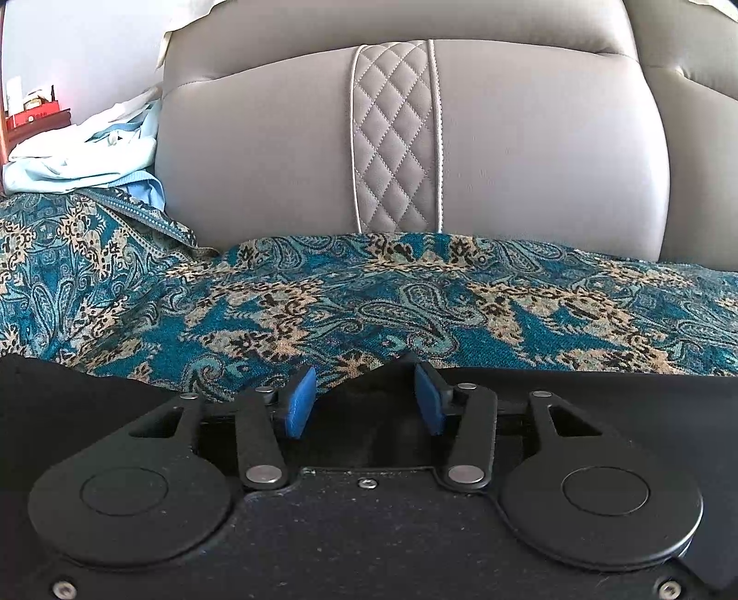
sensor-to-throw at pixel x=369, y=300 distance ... 247 mm.
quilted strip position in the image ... x=395, y=134
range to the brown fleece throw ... No brown fleece throw in this image.
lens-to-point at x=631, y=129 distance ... 263 mm.
